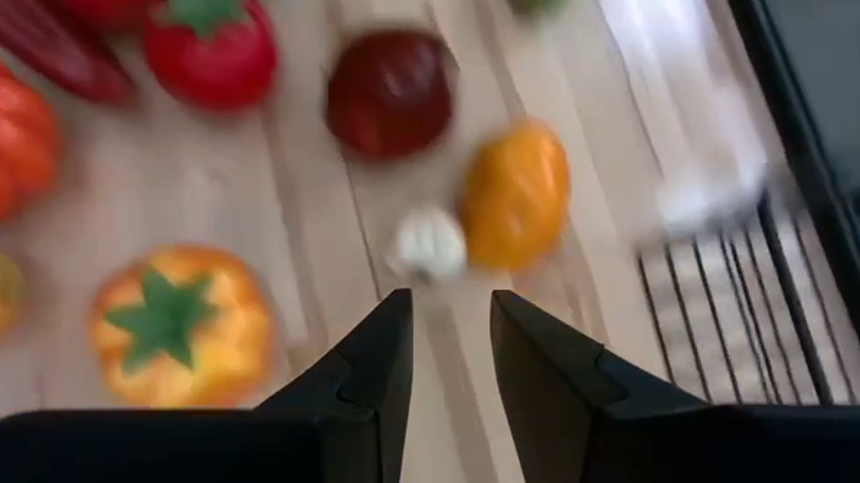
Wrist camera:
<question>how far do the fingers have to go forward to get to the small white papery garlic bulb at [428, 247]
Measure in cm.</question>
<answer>13.8 centimeters</answer>
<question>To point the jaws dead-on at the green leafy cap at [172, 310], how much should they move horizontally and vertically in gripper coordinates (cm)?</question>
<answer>11.5 centimeters left and 4.4 centimeters down</answer>
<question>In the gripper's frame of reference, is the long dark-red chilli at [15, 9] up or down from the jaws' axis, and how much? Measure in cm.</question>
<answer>8.0 centimeters up</answer>
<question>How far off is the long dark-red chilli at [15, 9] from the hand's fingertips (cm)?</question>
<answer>27.8 centimeters</answer>
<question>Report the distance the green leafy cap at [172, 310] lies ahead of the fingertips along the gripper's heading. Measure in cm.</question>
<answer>7.7 centimeters</answer>
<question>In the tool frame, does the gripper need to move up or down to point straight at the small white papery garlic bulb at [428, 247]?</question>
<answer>down</answer>
